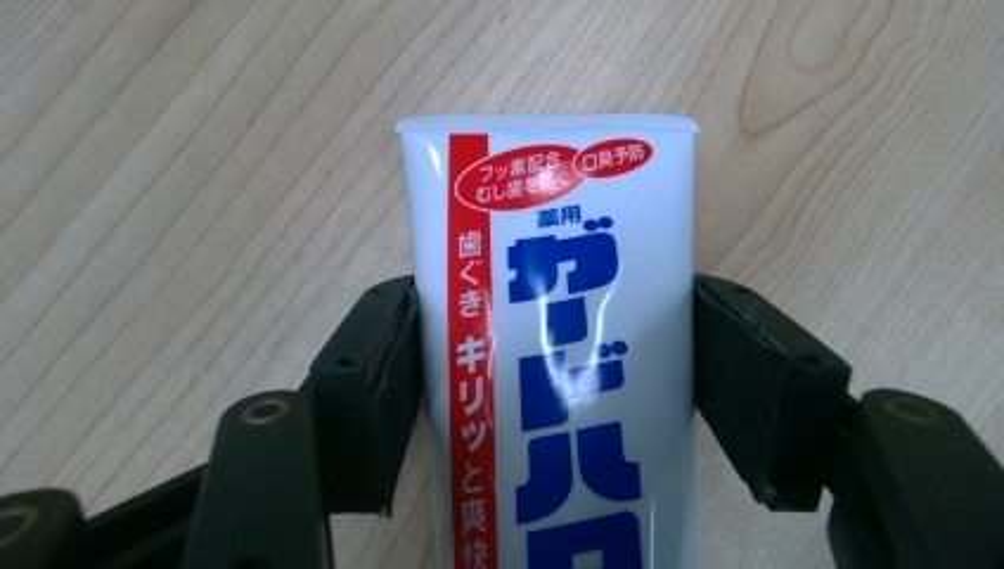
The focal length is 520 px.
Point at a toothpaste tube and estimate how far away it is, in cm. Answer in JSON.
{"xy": [552, 195], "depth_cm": 9.6}
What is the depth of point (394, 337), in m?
0.077
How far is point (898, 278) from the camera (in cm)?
11.0
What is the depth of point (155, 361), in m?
0.110
